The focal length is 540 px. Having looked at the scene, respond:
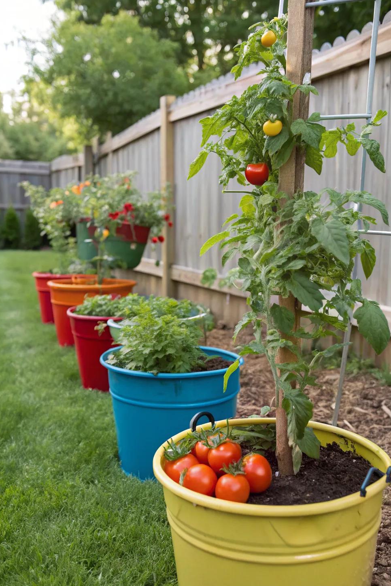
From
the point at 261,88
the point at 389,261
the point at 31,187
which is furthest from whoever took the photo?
the point at 31,187

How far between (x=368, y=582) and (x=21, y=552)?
98cm

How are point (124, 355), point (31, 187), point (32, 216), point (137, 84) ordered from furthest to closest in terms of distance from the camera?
1. point (32, 216)
2. point (137, 84)
3. point (31, 187)
4. point (124, 355)

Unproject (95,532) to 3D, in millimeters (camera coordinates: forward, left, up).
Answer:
(1686, 312, -749)

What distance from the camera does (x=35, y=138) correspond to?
54.0 ft

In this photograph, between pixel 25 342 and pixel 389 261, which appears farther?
pixel 25 342

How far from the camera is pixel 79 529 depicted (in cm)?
173

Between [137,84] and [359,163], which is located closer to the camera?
[359,163]

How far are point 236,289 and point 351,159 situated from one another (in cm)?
138

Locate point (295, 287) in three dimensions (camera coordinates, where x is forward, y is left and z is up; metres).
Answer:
(1.25, -0.23, 0.01)

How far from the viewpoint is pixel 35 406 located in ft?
9.48

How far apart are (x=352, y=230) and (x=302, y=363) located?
1.12 ft

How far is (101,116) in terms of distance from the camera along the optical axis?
30.1ft

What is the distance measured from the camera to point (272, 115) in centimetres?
129

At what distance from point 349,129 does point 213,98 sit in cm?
309

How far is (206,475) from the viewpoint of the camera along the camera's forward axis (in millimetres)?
1306

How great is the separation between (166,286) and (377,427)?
10.1 feet

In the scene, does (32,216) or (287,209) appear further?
(32,216)

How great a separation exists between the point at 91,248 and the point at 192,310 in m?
2.22

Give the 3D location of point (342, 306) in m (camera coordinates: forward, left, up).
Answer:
(1.28, -0.35, -0.03)

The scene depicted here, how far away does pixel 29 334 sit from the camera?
185 inches

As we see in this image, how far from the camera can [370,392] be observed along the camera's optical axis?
107 inches

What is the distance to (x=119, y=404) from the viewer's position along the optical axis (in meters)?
2.14
